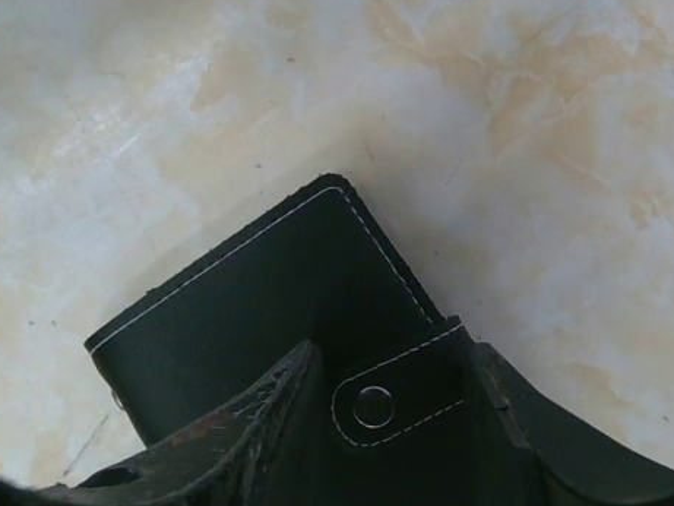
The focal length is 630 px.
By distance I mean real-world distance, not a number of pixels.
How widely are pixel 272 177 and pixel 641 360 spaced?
4.36 inches

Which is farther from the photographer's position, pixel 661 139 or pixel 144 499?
pixel 661 139

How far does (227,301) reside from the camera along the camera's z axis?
152 millimetres

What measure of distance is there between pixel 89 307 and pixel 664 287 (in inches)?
6.02

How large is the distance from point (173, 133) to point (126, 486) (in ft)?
0.377

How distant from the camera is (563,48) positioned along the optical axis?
16.4 centimetres

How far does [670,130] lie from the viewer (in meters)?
0.162

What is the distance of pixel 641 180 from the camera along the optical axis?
163 mm

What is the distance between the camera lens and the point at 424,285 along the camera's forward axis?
0.547 feet

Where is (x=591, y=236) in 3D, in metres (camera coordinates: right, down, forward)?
(0.069, -0.005, 0.164)

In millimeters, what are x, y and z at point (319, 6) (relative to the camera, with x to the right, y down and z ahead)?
(-4, -64, 167)

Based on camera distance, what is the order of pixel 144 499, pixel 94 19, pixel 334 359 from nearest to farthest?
1. pixel 144 499
2. pixel 334 359
3. pixel 94 19

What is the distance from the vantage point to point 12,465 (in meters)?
0.174

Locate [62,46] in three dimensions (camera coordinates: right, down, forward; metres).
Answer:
(-0.069, -0.053, 0.171)

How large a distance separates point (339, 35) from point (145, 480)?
0.127 metres

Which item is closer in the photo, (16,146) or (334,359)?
(334,359)

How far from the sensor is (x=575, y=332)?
165 mm

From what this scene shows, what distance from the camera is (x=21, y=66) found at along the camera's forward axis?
0.564 ft

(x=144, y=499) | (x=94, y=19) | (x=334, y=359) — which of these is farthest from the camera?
(x=94, y=19)

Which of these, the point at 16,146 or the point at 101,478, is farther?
the point at 16,146

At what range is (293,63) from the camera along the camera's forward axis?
0.551 ft

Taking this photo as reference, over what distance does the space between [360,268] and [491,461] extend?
0.202 ft

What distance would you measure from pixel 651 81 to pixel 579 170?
3.1 cm
